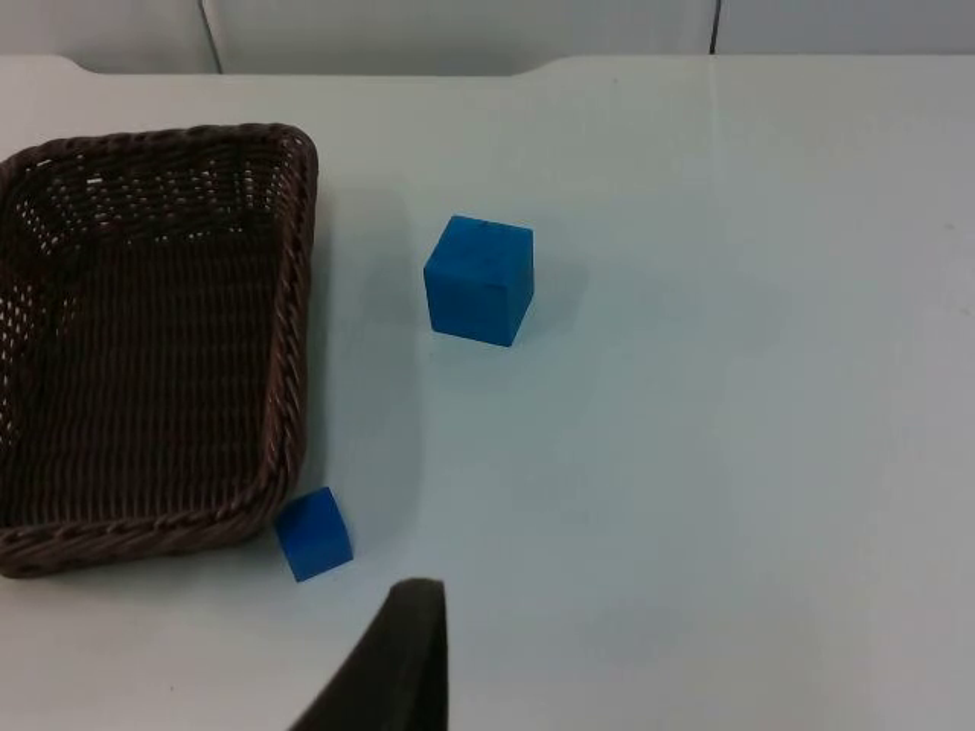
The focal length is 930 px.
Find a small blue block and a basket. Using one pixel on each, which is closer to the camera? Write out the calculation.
Small blue block: pixel (479, 273), depth ≈ 49.8 cm
Basket: pixel (157, 247), depth ≈ 59.0 cm
Compare the depths: 49.8 < 59.0
Closer: small blue block
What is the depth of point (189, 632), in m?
0.42
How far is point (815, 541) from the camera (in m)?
0.44
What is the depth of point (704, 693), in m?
0.39
